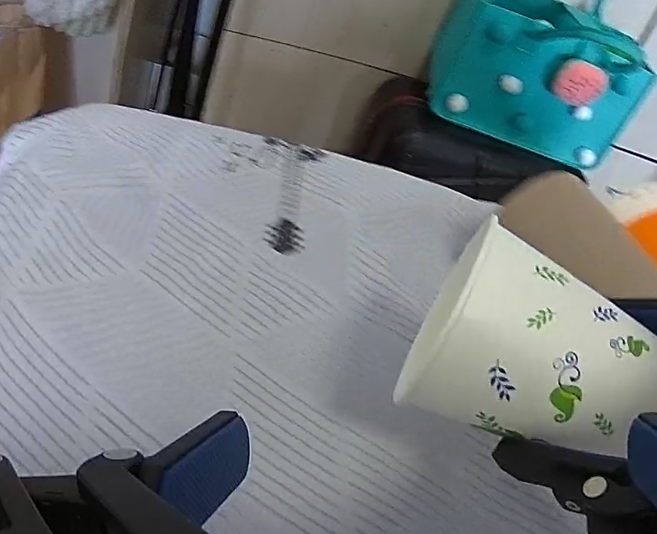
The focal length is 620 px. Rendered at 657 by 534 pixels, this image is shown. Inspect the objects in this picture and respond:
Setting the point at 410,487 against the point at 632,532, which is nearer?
the point at 632,532

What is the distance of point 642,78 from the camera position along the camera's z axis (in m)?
0.777

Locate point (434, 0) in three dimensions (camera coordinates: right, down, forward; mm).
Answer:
(156, -422, 900)

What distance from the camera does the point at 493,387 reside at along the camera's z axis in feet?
0.574

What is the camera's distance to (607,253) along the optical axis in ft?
0.927

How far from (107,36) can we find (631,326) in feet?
3.569

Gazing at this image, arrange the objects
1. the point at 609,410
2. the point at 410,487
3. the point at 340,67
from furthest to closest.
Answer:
the point at 340,67 → the point at 410,487 → the point at 609,410

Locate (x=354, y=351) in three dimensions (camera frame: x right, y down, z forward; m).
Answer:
(0.011, 0.038, 0.280)

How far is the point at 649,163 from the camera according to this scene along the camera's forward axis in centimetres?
113.5

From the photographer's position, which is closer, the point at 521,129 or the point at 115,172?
the point at 115,172

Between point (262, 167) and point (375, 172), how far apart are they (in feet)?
0.251

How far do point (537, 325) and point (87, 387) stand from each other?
166 mm

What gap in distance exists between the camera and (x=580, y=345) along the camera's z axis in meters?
0.173

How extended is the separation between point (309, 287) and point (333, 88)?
768mm

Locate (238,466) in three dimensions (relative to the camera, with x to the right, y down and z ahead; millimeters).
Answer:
(-22, 46, 137)

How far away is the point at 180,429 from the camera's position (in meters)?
0.224

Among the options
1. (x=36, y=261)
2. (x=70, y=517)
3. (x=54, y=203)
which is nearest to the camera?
(x=70, y=517)

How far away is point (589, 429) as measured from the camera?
0.575ft

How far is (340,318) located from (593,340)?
0.138 meters

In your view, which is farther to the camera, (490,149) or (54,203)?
(490,149)

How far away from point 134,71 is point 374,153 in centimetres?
57.1

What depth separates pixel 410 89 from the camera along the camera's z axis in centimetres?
92.2

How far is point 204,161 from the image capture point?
342mm
